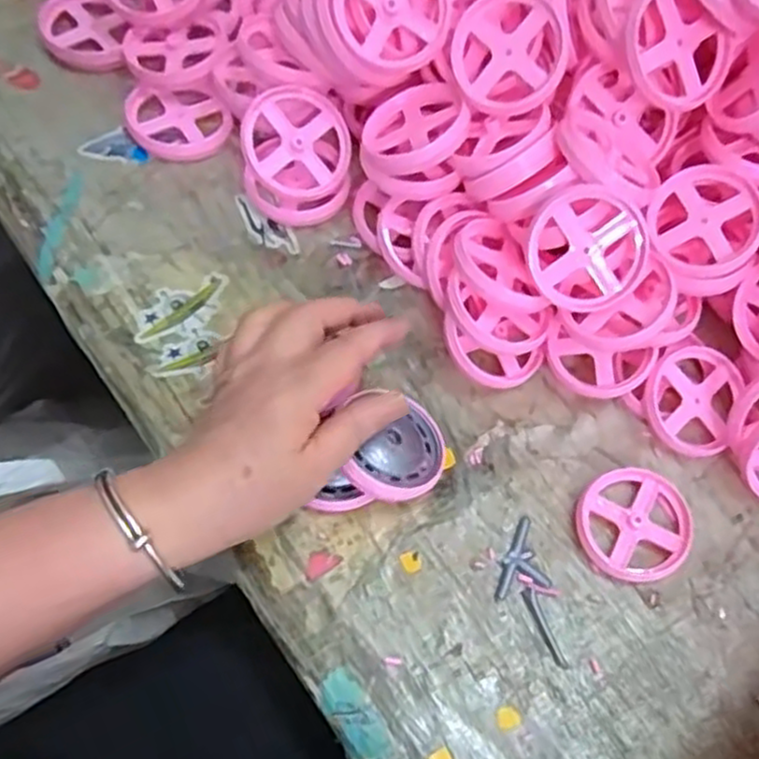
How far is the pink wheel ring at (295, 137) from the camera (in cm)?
44.6
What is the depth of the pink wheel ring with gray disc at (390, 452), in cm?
39.1
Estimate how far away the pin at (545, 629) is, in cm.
38.4
